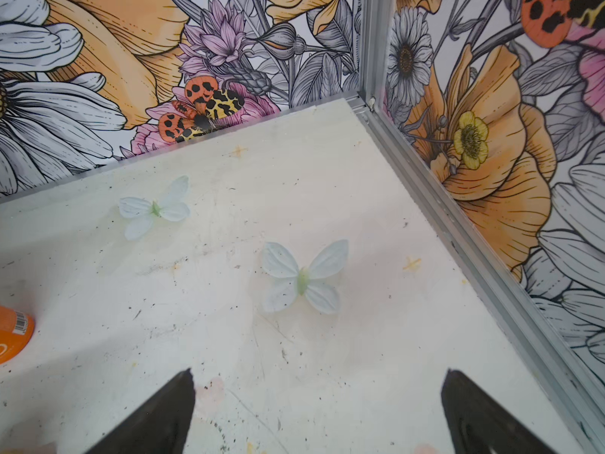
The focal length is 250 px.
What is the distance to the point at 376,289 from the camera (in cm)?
26.6

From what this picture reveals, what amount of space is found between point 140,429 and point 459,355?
251mm

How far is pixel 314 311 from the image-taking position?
264 millimetres

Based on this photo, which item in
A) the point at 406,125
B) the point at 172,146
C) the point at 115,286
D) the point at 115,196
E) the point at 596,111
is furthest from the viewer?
the point at 172,146

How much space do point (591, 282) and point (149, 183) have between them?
0.55 meters

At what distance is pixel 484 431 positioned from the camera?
0.06 meters

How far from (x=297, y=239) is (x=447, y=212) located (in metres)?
0.22

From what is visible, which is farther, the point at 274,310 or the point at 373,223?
the point at 373,223

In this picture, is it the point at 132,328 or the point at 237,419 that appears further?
the point at 132,328

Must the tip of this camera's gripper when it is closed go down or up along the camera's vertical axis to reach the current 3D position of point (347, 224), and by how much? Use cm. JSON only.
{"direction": "up", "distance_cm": 5.7}

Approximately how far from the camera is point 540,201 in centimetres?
24.2

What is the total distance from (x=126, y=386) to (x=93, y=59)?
1.271ft

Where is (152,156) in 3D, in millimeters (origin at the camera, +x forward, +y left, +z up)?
(472, 261, 114)

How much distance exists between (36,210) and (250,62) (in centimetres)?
38.8

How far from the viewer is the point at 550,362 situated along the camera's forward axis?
227 mm

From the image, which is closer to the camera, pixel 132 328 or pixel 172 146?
pixel 132 328

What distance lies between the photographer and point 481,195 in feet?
1.03

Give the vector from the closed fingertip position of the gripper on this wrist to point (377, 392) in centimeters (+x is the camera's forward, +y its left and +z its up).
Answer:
(12.5, -6.3, -8.4)

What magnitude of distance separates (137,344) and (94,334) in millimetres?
55

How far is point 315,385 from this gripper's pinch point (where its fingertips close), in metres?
0.16

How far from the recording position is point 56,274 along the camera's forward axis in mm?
342

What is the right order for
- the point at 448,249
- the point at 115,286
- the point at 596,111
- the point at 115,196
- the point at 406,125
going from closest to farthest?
the point at 596,111, the point at 448,249, the point at 115,286, the point at 115,196, the point at 406,125

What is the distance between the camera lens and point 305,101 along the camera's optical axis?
0.50 meters

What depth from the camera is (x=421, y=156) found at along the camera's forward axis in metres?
0.42

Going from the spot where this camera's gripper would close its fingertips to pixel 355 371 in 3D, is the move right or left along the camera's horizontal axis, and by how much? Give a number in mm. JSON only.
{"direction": "right", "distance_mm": 45}

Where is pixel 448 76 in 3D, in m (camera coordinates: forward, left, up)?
(0.317, -0.185, 0.177)

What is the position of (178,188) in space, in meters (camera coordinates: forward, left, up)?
(0.394, 0.183, 0.052)
